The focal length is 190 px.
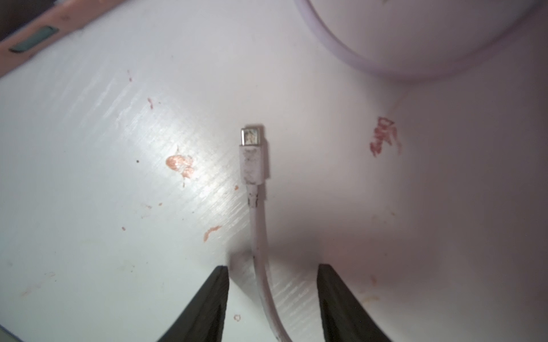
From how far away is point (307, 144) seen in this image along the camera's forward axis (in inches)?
3.44

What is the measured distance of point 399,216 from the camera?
0.093 metres

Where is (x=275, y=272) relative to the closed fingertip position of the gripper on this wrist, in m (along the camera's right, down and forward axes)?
(0.002, 0.002, 0.008)

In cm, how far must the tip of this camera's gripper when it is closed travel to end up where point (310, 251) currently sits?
2.3

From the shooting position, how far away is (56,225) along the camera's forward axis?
0.101m

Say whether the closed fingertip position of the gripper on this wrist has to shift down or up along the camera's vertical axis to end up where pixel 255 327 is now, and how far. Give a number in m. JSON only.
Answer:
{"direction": "down", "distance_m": 0.036}

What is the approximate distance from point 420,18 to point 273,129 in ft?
0.229

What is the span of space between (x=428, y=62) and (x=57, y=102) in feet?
0.531

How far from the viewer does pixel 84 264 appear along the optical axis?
106 millimetres

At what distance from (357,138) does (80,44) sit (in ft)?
0.411

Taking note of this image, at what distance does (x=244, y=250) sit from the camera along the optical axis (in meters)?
0.101

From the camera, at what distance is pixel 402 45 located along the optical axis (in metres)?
0.077

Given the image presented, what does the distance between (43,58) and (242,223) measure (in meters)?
0.111

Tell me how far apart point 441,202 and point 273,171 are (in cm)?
8.1

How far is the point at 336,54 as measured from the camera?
78 millimetres

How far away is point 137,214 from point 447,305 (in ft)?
0.560

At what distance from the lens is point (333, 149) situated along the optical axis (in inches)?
3.44

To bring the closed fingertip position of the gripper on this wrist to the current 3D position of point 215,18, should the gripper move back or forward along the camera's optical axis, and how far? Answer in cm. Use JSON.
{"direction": "back", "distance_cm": 1.8}

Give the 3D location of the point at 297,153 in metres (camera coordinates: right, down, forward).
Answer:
(0.012, -0.006, 0.088)

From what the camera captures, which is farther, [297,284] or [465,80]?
[297,284]

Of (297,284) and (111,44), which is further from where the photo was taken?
(297,284)

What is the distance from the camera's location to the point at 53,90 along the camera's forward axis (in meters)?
0.086

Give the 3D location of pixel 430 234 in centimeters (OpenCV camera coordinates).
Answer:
(7.9, 3.1, 9.5)

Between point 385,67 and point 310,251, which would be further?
point 310,251

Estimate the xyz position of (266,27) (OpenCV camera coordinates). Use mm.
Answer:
(-2, -53, 77)
